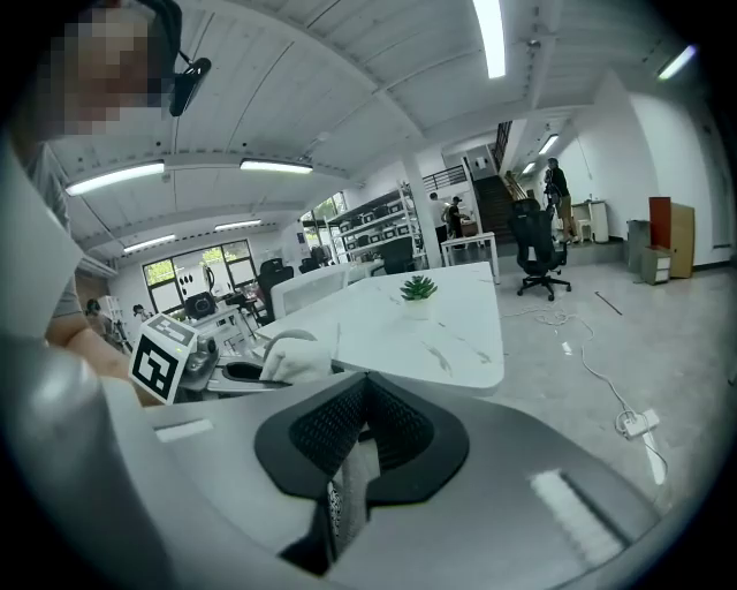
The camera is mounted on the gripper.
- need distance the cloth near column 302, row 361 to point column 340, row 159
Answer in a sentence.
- In the real scene, the cloth near column 302, row 361 and point column 340, row 159 are separated by 390.9 cm, point to point.
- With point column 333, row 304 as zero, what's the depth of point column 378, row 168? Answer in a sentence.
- From the camera, point column 378, row 168 is more distant than point column 333, row 304 by 267.9 cm.
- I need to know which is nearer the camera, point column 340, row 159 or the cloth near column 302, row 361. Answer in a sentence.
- Depth-wise, of point column 340, row 159 and the cloth near column 302, row 361, the nearer is the cloth near column 302, row 361.
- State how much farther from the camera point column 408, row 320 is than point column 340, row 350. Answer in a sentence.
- Point column 408, row 320 is farther from the camera than point column 340, row 350 by 5.0 cm.
